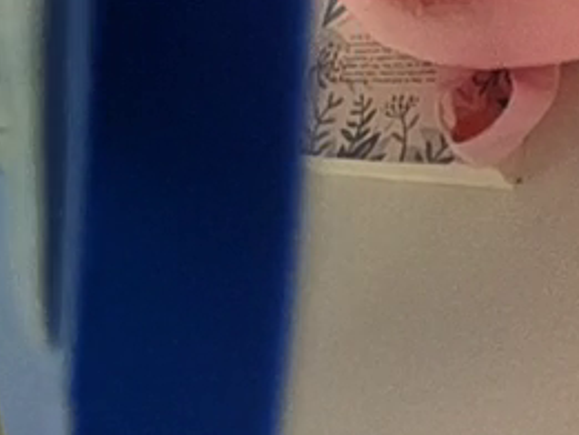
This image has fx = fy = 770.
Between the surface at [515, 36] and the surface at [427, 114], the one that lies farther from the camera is the surface at [427, 114].
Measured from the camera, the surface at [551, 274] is 34 centimeters away.
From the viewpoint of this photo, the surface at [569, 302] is 33 centimeters away.
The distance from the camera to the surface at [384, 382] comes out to 37 centimeters.
